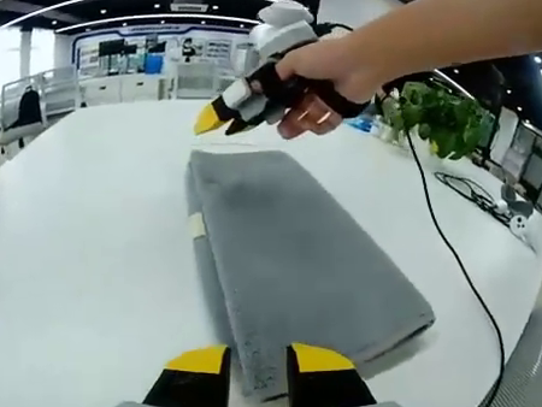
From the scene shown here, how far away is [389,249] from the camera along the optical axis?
29.2 centimetres

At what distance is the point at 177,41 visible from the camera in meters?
4.99

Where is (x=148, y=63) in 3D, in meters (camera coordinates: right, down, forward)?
(-1.548, -1.855, 2.674)

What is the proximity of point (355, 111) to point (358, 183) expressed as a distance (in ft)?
0.73

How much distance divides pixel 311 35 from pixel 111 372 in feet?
1.16

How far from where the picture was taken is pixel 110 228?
9.36 inches

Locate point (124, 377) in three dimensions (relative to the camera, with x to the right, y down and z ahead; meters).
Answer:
(-0.096, 0.109, 0.117)

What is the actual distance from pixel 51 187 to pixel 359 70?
1.419 ft

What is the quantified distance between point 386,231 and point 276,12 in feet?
1.02

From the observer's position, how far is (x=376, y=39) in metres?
0.17

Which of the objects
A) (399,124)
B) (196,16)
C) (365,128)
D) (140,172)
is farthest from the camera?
(196,16)

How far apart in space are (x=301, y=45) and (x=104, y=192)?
30.6 centimetres

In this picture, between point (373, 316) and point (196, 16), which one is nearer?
point (373, 316)

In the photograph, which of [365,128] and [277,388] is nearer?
[277,388]

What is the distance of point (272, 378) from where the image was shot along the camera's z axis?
123 mm

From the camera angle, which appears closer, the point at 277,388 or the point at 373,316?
the point at 277,388

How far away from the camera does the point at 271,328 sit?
0.510 ft

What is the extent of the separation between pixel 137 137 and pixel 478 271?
0.69 m

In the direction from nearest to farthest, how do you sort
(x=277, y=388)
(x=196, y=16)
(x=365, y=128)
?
(x=277, y=388), (x=365, y=128), (x=196, y=16)

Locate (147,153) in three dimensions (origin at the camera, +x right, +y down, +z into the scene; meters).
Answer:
(-0.224, -0.096, 0.425)

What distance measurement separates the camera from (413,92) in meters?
0.78

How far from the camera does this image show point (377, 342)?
154 mm

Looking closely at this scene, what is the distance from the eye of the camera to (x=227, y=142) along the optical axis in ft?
1.73
